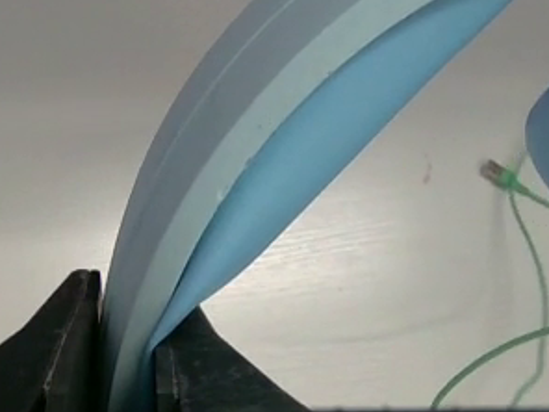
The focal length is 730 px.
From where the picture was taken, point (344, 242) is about 23.0 inches away.
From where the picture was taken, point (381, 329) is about 22.7 inches away.
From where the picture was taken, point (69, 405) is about 3.5 inches away.
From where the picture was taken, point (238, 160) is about 4.1 inches away.
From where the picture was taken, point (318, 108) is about 4.5 inches away.
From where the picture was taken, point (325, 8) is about 4.3 inches away.
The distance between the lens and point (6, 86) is 20.7 inches.
